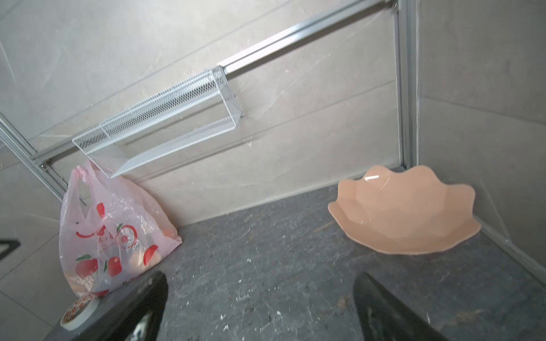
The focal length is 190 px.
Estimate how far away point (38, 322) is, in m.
0.605
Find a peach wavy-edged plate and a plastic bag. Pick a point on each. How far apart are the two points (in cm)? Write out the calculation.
Peach wavy-edged plate: at (402, 213), depth ≈ 43.7 cm
Plastic bag: at (112, 243), depth ≈ 59.1 cm
Offset in the image plane ≈ 79.2 cm
Depth offset = 59.1 − 43.7 = 15.4 cm
Straight-line distance = √(offset in the image plane² + depth offset²) = √(79.2² + 15.4²) = 80.7 cm
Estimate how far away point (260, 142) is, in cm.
61.3
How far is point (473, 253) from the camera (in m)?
0.330
